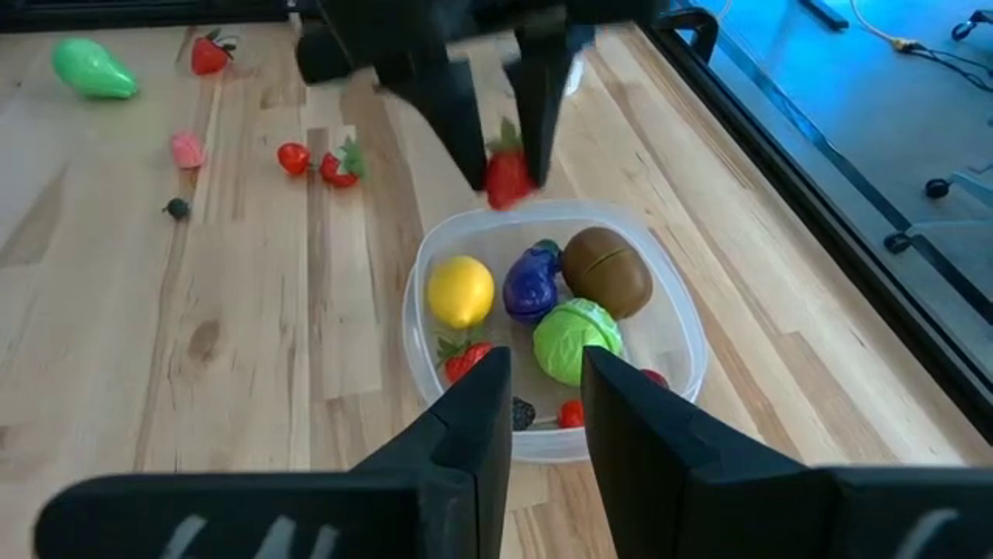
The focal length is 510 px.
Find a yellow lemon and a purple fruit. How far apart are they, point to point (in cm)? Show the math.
Yellow lemon: at (460, 281), depth ~ 31.3 cm
Purple fruit: at (529, 288), depth ~ 31.8 cm
Offset across the image ~ 4.4 cm
Depth offset = 31.8 - 31.3 = 0.5 cm
Straight-line distance = sqrt(offset across the image**2 + depth offset**2) = sqrt(4.4**2 + 0.5**2) = 4.4 cm
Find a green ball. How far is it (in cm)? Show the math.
Pixel: (577, 326)
Edges: (540, 366), (608, 315)
Span in pixels = sqrt((608 - 540)**2 + (366 - 315)**2) = 85 px
True span ~ 5.1 cm
Distance from the camera = focal length * true span / span in pixels = 510 * 5.1 / 85 = 30.6 cm
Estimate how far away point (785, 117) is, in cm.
230.4
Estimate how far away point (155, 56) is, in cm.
53.0
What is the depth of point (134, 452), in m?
0.277
